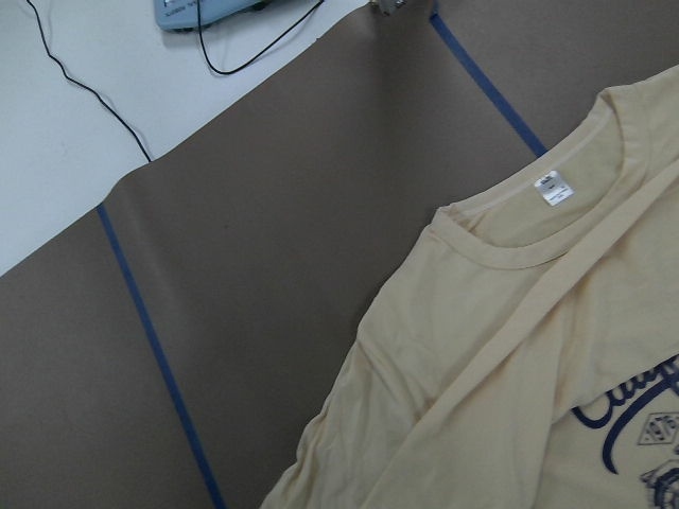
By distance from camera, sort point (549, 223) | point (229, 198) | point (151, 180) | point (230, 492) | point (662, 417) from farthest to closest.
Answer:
point (151, 180), point (229, 198), point (230, 492), point (549, 223), point (662, 417)

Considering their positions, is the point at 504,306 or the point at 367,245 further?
the point at 367,245

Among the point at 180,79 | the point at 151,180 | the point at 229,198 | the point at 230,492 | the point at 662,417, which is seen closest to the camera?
the point at 662,417

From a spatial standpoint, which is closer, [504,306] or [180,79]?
[504,306]

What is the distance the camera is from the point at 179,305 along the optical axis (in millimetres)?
487

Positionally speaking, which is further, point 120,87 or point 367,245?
point 120,87

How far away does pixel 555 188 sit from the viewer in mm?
405

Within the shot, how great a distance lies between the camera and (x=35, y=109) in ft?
2.456

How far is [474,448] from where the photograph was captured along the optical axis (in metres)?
0.381

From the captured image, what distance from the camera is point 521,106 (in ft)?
1.404

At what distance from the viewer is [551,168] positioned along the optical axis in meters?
0.410

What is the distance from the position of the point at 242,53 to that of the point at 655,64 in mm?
477

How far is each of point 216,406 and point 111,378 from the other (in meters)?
0.123

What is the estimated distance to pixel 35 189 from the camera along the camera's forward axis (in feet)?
2.336

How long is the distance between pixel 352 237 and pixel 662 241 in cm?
24.7

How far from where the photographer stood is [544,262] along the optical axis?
1.303 feet

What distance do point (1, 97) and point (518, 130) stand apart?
79.2cm

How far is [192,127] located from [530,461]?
0.549 meters

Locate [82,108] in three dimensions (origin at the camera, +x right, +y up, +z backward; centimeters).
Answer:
(-38.0, 21.2, -72.0)

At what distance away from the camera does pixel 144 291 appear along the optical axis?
0.503 m

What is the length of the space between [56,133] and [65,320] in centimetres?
34.4

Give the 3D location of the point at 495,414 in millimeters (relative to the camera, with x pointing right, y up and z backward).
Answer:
(121, -125, -381)

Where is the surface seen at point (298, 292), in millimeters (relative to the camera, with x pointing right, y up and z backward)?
(-39, -36, -454)
